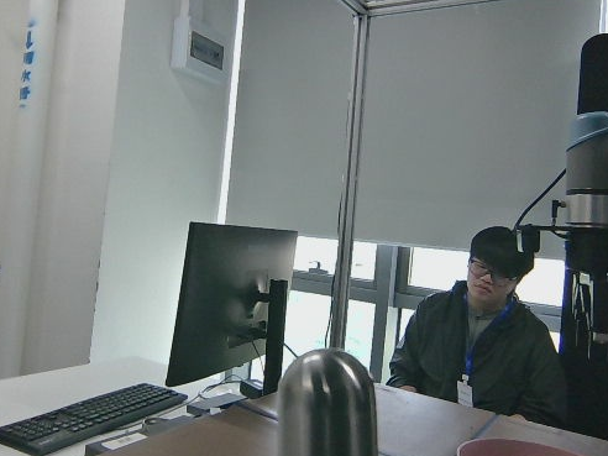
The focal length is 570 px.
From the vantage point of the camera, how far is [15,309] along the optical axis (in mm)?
2479

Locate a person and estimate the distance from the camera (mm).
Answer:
[486,344], 1959 mm

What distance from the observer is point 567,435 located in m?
1.15

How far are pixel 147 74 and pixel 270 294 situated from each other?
163.1 centimetres

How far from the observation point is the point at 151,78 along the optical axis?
2.58m

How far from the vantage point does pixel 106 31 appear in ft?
8.00

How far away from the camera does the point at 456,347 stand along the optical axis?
199.6 cm

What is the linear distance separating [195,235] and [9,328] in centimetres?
178.9

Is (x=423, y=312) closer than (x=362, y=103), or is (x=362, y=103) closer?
(x=362, y=103)

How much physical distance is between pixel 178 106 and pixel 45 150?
2.101 ft

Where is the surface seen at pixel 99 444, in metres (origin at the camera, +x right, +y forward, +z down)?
(-0.342, 0.962, 0.361)

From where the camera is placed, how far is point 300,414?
0.432 ft

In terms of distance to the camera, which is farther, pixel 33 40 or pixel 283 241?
pixel 33 40

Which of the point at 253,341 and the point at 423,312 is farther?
the point at 423,312

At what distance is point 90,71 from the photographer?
97.20 inches

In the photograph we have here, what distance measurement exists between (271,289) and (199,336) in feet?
0.71

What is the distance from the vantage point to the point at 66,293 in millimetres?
2463

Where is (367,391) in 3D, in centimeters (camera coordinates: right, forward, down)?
(1.5, 13.7, 3.8)
